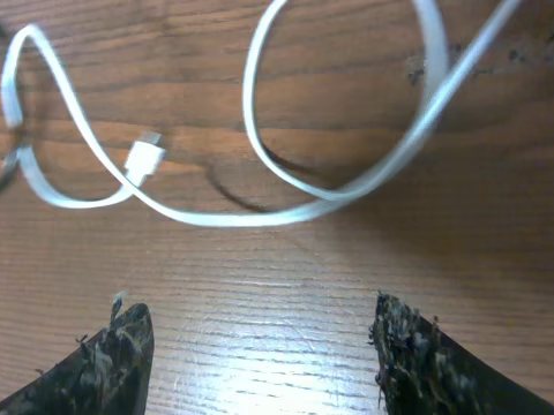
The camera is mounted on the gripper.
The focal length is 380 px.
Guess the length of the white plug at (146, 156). 3 centimetres
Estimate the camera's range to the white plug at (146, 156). 21 centimetres
